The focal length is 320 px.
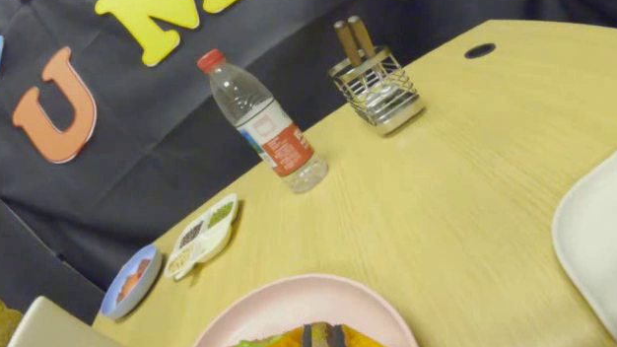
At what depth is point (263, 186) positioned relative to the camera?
0.528 m

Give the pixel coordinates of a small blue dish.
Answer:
(130, 281)

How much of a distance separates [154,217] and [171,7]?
2.177 ft

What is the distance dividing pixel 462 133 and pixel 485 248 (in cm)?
17.5

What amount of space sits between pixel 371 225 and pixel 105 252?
37.31 inches

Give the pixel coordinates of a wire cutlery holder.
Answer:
(377, 86)

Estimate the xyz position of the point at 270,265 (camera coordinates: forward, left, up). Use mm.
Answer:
(342, 44, -118)

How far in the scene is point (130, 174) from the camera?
79.0 cm

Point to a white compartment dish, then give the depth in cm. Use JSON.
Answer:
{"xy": [204, 235], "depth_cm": 50.0}

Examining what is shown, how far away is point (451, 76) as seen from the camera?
0.428 m

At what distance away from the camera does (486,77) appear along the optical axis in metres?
0.369

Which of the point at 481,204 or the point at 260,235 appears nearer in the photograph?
the point at 481,204

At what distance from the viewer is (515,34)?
41.1 cm

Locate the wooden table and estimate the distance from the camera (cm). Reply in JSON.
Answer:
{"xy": [458, 222], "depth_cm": 22.2}

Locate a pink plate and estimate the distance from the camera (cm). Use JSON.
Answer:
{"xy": [291, 301], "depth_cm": 23.6}

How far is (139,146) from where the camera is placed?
76.6cm

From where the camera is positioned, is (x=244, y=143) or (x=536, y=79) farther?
(x=244, y=143)

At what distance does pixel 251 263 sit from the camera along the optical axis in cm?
36.9

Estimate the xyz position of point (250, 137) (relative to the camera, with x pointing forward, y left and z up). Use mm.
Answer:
(386, 71, 51)

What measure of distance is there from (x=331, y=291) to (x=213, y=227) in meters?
0.328

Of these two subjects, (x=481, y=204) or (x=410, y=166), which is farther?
(x=410, y=166)

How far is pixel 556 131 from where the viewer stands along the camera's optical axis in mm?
219

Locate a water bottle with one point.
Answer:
[266,123]
